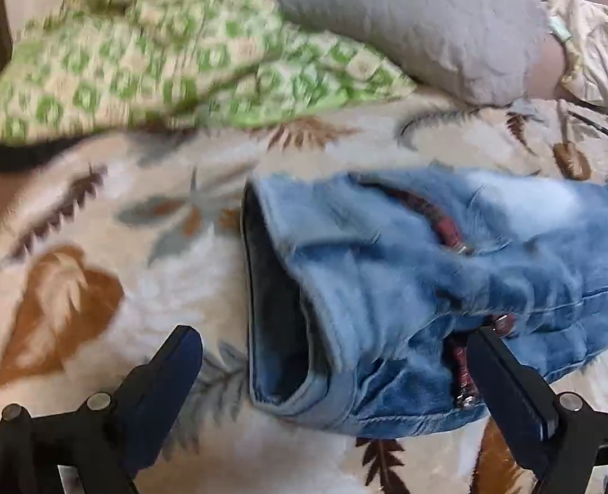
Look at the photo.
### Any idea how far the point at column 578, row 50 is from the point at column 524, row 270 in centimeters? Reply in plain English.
The estimated distance from the point at column 524, row 270 to the point at column 578, row 50 is 76.9 cm.

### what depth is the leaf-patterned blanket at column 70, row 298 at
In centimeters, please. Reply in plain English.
The camera sees the leaf-patterned blanket at column 70, row 298 at a depth of 22.5 cm.

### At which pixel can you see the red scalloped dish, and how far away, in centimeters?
I'd need a view that shows the red scalloped dish, and this one doesn't.

